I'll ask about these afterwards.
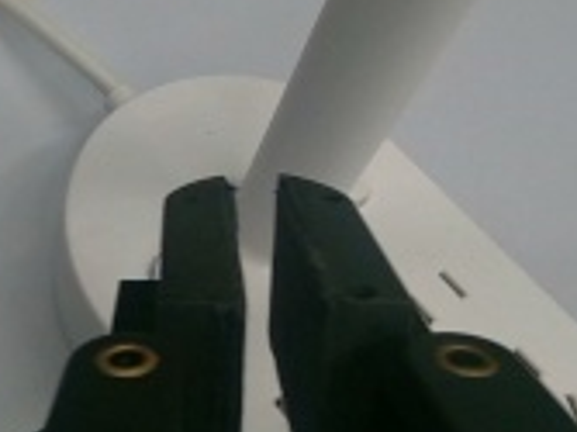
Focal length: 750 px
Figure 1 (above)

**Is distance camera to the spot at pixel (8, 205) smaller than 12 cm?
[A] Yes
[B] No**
B

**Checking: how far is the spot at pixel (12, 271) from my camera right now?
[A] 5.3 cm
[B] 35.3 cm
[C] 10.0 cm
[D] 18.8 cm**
D

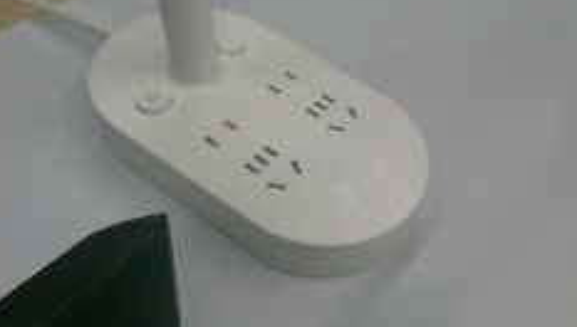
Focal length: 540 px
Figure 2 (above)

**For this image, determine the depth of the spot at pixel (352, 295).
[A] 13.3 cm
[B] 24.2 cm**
B

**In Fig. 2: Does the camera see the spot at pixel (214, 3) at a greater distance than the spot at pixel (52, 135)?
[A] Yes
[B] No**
A

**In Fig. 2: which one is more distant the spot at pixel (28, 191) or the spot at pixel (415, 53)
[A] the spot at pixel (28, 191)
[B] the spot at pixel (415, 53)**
B

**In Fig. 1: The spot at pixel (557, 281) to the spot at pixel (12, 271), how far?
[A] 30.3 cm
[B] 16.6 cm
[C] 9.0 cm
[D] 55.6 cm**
B

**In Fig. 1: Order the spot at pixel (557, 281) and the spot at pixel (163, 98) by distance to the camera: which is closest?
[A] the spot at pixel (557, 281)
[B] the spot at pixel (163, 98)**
B

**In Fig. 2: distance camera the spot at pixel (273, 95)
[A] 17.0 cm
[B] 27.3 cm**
B

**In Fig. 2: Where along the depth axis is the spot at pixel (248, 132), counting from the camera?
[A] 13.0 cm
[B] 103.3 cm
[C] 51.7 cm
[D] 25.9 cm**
D

